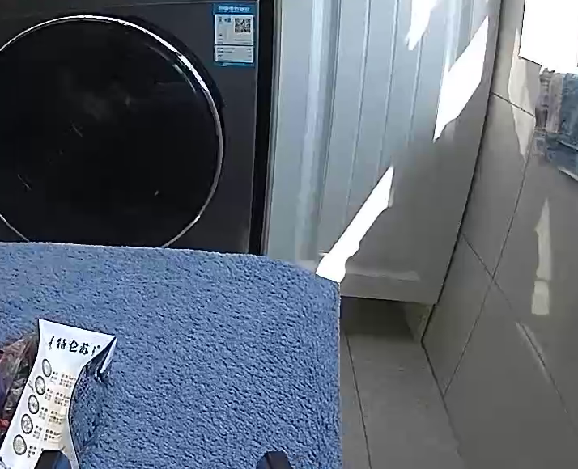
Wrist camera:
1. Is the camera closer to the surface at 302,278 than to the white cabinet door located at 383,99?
Yep.
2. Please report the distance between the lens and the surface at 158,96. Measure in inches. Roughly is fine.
31 in.
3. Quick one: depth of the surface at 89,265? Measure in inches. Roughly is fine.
17 in.
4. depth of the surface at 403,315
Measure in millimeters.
1248 mm.
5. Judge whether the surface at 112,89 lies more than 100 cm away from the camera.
Nope.
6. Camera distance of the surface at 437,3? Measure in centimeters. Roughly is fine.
80 cm.
